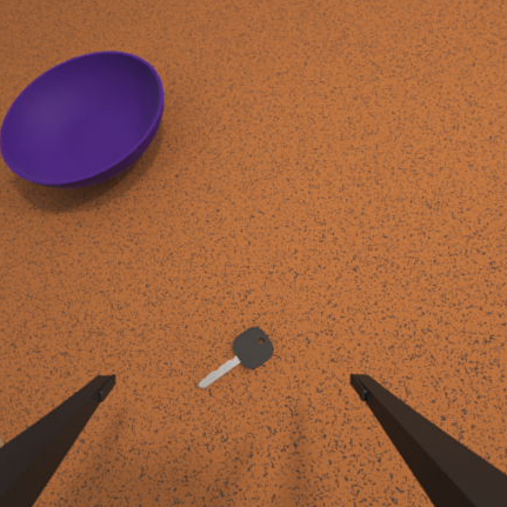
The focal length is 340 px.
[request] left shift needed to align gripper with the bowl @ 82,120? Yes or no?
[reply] yes
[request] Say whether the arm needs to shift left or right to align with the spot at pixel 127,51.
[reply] left
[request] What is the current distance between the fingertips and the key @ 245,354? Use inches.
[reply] 3.3 inches
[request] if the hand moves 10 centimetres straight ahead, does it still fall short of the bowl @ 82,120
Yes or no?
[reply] yes
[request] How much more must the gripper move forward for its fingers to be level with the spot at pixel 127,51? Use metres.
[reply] 0.270 metres
